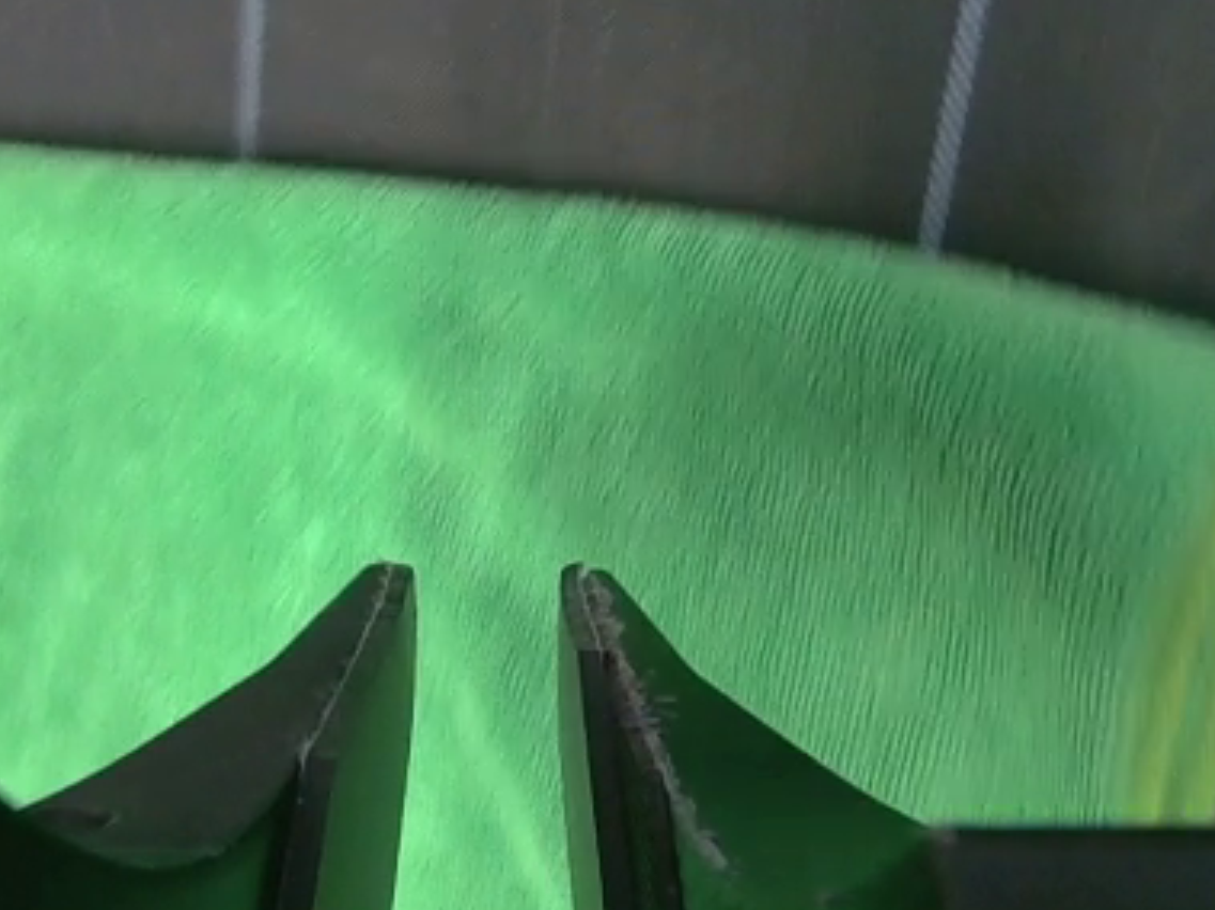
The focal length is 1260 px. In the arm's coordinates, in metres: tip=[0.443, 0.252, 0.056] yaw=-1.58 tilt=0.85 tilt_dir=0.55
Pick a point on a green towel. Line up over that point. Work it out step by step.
Green towel: at (75, 414)
Going straight down, the gripper lands at: (626, 527)
Error right in the picture ≈ -0.114 m
Error up in the picture ≈ 0.007 m
Picture right, in the arm's axes = (cos(yaw), sin(yaw)) = (cos(-1.58), sin(-1.58)) = (-0.009, -1.000)
Picture up, in the arm's axes = (-sin(yaw), cos(yaw)) = (1.000, -0.009)
Move = error right × picture right + error up × picture up = -0.114 × (-0.009, -1.000) + 0.007 × (1.000, -0.009) = (0.008, 0.114) m
Goal = tip + move = (0.443, 0.252) + (0.008, 0.114) = (0.451, 0.366) m
Distance to move = √(0.008² + 0.114²) = 0.114 m
Lined up before the move (within 0.02 m)? 0.114 ≥ 0.02, so no
